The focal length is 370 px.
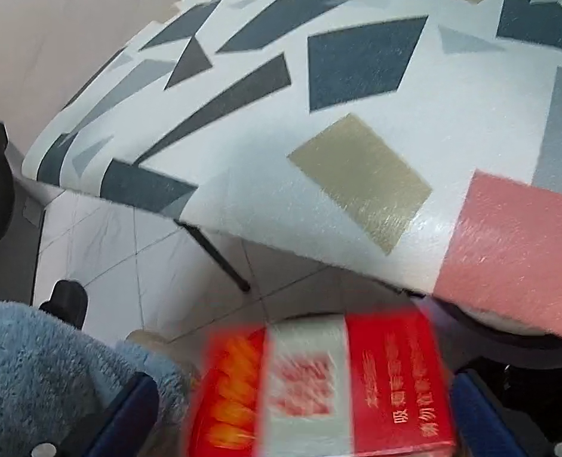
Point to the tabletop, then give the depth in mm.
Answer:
(425, 119), 202 mm

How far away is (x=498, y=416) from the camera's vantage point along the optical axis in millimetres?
76

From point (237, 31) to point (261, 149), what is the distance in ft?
0.76

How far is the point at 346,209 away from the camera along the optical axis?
184mm

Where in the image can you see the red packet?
[324, 393]

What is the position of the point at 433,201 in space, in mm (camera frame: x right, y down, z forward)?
(74, -15, 168)

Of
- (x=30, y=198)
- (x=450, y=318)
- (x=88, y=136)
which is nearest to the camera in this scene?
(x=88, y=136)

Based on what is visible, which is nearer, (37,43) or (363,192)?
(363,192)

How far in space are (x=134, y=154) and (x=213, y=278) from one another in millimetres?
573

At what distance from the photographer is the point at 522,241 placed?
0.14 m

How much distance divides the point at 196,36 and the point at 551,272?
45.1 cm

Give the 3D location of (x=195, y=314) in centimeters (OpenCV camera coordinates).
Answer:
(-19.3, 18.9, 79.4)

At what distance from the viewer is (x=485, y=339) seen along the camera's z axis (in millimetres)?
402

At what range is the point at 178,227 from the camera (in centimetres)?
97.1

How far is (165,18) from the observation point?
0.54m

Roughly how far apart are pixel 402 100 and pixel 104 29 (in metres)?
1.19

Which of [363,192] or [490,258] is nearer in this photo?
[490,258]

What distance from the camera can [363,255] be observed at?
17.2 cm

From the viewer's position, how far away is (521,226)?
0.475 feet
